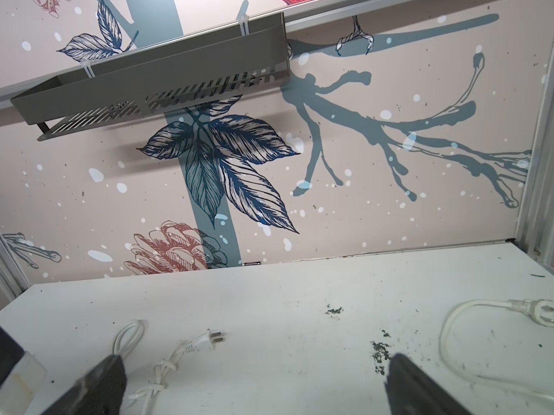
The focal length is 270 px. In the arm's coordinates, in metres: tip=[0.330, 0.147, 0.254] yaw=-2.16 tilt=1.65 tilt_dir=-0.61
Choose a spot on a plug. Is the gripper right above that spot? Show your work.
Plug: pixel (206, 341)
Spot straight below the gripper: below the image
Offset right in the image ~ -0.123 m
Offset up in the image ~ 0.256 m
Image right, in the arm's axes = (cos(yaw), sin(yaw)) = (cos(-2.16), sin(-2.16)) = (-0.556, -0.831)
Image up, in the arm's axes = (-sin(yaw), cos(yaw)) = (0.831, -0.556)
Move = offset right * image right + offset up * image up = -0.123 * (-0.556, -0.831) + 0.256 * (0.831, -0.556) = (0.281, -0.040) m
Target = tip + move = (0.330, 0.147) + (0.281, -0.040) = (0.611, 0.107) m
Length of the move = sqrt(0.281**2 + (-0.040)**2) = 0.284 m
Lined up (within 0.02 m)? 0.284 >= 0.02, so no
